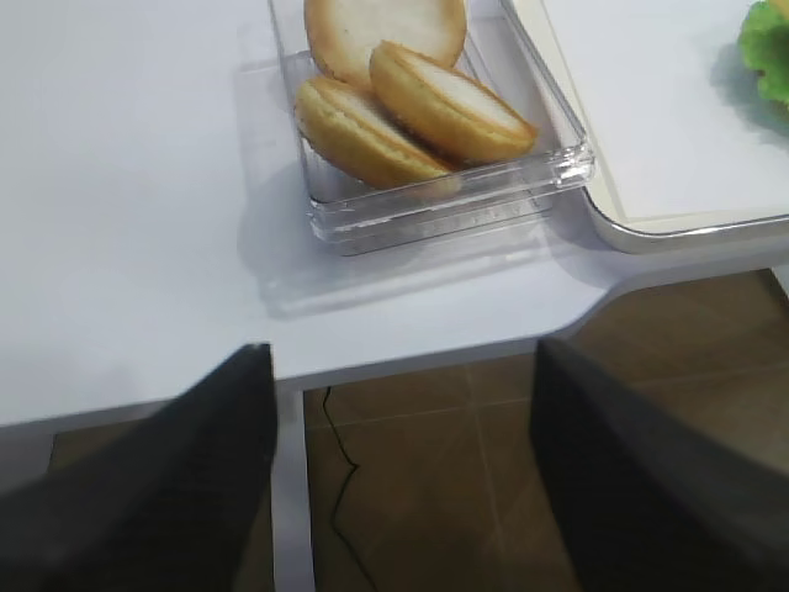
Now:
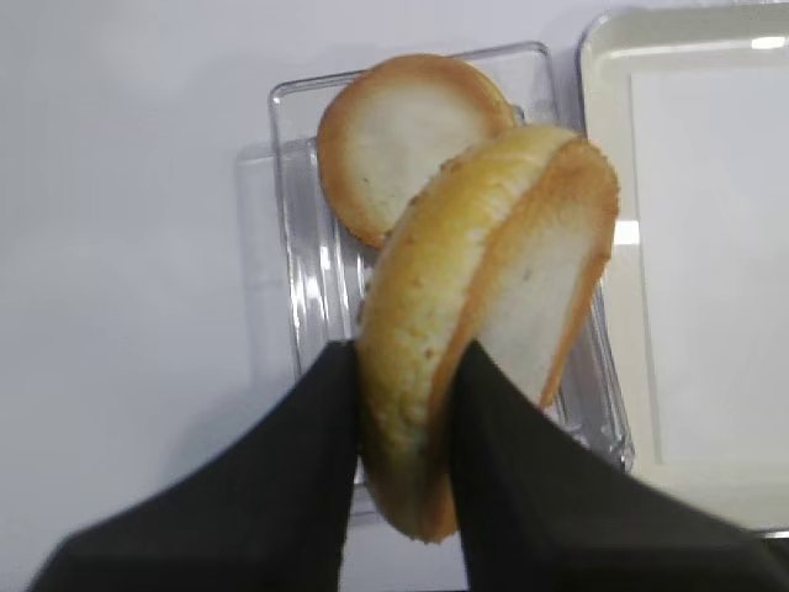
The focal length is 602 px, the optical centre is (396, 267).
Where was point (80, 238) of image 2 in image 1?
[96, 131]
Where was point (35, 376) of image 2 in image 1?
[39, 230]
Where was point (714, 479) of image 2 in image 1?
[670, 218]
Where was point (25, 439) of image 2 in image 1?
[21, 280]
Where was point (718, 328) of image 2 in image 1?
[645, 128]
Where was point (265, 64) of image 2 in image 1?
[260, 18]
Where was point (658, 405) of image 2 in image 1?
[610, 180]
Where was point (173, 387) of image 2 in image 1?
[174, 223]
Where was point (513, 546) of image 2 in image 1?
on the gripper
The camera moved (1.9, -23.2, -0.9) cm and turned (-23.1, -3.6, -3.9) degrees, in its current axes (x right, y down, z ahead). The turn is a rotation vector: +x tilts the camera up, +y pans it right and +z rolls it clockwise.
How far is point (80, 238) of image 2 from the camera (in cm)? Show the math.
Match in image 1: (96, 131)
Lens distortion: small
Without the rotation = (96, 131) rotated by (23.1, 3.6, 3.9) degrees = (107, -182)
Shift in y = -182 − 238 = -420 px
Pixels from centre = -182 − 267 = -449 px
Depth = (focal length × move down − pixels from centre × move ahead) / shift = (602 × (-23.2) − (-449) × (-0.9)) / (-420) = (-13966.4 − 404.1) / (-420) = -14370.5 / (-420) = 34.2 cm
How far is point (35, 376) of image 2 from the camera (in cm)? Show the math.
Match in image 1: (39, 230)
Lens distortion: small
Without the rotation = (39, 230) rotated by (23.1, 3.6, 3.9) degrees = (61, -55)
Shift in y = -55 − 376 = -431 px
Pixels from centre = -55 − 267 = -322 px
Depth = (focal length × move down − pixels from centre × move ahead) / shift = (602 × (-23.2) − (-322) × (-0.9)) / (-431) = (-13966.4 − 289.8) / (-431) = -14256.2 / (-431) = 33.1 cm
